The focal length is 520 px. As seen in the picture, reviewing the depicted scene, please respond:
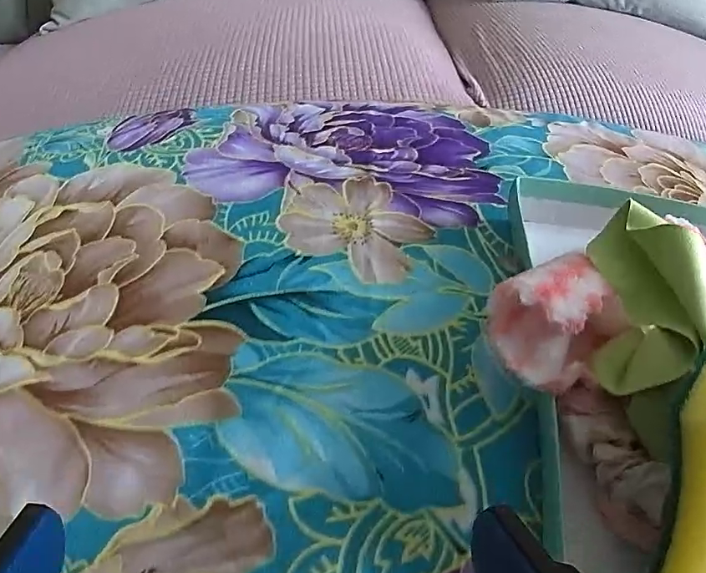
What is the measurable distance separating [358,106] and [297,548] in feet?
1.087

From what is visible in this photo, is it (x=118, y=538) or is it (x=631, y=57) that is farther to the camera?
(x=631, y=57)

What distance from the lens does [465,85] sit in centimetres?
51.4

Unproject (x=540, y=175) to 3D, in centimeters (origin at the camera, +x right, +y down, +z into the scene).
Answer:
(12.7, -7.7, 32.5)

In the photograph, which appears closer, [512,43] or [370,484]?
[370,484]

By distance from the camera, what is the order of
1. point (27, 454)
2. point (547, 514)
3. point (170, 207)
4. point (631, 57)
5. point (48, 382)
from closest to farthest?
point (547, 514) < point (27, 454) < point (48, 382) < point (170, 207) < point (631, 57)

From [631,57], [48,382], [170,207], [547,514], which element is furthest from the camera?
[631,57]

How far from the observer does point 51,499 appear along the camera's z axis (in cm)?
17.8

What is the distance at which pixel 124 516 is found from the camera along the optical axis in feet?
0.574

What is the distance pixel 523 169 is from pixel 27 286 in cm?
32.4

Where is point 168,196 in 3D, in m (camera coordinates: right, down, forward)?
(-0.117, -0.061, 0.315)

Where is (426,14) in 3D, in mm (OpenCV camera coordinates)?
(127, -419, 708)

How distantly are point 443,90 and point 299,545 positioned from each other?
0.428 metres

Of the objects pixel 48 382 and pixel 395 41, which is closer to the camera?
pixel 48 382

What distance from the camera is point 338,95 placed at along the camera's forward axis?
435mm

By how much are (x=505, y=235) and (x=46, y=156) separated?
0.356 meters

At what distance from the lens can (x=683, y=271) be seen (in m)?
0.162

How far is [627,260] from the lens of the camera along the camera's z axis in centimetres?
18.7

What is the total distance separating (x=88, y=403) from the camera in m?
0.210

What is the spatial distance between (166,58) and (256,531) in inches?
19.67

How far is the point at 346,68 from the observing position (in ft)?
1.526

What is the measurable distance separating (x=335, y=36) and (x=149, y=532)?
507mm

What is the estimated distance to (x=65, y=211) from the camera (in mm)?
309
